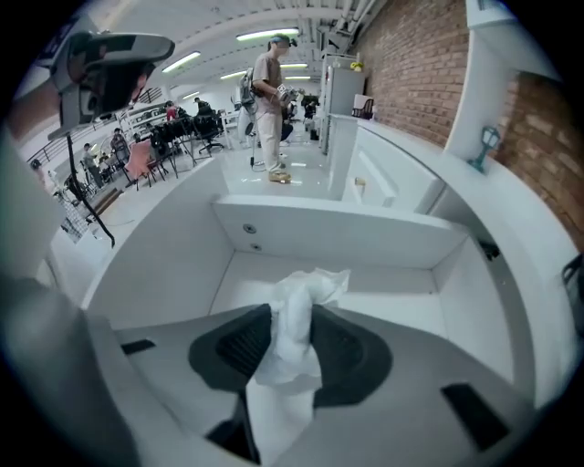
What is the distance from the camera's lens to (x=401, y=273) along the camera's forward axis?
15.0cm

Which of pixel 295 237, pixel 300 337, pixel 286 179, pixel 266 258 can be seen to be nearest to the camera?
pixel 300 337

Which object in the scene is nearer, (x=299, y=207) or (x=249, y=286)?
(x=299, y=207)

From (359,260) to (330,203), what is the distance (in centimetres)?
8.5

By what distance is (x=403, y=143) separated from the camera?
6.02 inches

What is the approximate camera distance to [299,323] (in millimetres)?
95

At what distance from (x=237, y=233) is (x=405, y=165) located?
0.241m

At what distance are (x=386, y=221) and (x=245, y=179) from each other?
1893mm

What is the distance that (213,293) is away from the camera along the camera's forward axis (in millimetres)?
138

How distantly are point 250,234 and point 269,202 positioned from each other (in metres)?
0.050

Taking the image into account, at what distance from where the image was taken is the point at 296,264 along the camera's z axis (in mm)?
165

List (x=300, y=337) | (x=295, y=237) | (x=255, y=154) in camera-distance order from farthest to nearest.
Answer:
(x=255, y=154) → (x=295, y=237) → (x=300, y=337)

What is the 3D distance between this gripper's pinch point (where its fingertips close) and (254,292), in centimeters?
5.5

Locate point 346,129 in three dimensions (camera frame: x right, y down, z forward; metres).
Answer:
(0.456, -0.905, 0.963)

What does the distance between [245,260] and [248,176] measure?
6.132 feet

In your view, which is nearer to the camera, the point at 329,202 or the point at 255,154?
the point at 329,202

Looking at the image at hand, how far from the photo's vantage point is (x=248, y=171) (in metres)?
1.873

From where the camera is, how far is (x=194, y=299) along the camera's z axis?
11.1 cm

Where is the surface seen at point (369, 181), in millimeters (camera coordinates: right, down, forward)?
(175, -122, 282)

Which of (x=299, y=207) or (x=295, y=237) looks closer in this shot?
(x=299, y=207)

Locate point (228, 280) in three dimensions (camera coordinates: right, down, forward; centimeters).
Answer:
(-7.8, 5.5, 15.4)

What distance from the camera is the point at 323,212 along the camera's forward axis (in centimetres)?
11.0

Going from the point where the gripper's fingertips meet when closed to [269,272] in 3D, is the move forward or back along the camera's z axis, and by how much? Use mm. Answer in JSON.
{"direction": "forward", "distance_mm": 54}

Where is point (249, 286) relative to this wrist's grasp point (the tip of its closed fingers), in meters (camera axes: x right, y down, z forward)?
(-0.043, 0.007, 0.043)

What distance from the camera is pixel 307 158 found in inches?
85.64

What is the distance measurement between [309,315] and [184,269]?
4.39 inches

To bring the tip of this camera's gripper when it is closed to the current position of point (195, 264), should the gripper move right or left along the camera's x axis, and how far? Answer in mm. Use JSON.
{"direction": "left", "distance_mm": 84}
